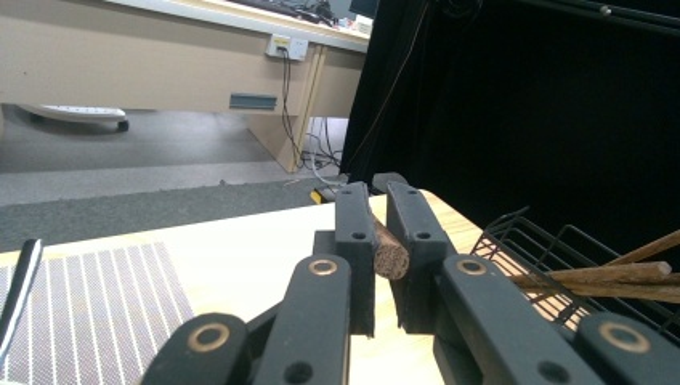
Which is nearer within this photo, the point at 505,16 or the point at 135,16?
the point at 135,16

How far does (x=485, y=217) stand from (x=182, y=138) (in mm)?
1549

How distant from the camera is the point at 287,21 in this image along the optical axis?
1.432 metres

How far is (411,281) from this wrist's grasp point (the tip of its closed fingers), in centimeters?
3.5

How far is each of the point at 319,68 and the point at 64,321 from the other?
58.33 inches

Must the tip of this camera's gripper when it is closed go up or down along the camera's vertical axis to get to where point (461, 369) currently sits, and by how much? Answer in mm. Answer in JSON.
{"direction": "down", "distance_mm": 27}

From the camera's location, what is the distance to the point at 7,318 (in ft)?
0.584

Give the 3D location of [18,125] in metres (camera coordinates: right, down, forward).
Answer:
(-1.420, -0.293, 1.520)

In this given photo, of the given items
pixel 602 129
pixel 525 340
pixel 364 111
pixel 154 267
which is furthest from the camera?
pixel 364 111

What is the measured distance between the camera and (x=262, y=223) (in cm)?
46.7

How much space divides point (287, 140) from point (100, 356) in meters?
1.616

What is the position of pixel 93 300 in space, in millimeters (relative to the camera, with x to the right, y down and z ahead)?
(-220, 96, 307)

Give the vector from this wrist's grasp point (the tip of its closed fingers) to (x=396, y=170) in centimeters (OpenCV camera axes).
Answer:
(27.8, -11.9, 167.7)

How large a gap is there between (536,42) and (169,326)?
137.0 centimetres

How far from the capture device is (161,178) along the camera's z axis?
1.498m

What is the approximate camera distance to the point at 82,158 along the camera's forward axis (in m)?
1.459

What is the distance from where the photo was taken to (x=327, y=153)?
2.148 metres

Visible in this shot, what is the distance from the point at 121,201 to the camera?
4.289ft

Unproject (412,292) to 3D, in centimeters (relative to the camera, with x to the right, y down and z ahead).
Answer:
(1.7, 2.4, 8.2)

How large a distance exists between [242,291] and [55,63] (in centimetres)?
118.4

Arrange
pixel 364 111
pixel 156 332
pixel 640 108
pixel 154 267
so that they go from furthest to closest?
pixel 364 111 → pixel 640 108 → pixel 154 267 → pixel 156 332

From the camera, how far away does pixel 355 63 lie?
1698mm

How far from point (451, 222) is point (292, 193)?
117.0 centimetres

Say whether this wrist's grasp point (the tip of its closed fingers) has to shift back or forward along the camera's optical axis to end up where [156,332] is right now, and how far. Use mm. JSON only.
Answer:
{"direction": "forward", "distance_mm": 184}

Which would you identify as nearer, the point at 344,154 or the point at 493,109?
the point at 493,109

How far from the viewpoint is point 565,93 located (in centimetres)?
113.4

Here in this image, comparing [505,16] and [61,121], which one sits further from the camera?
[61,121]
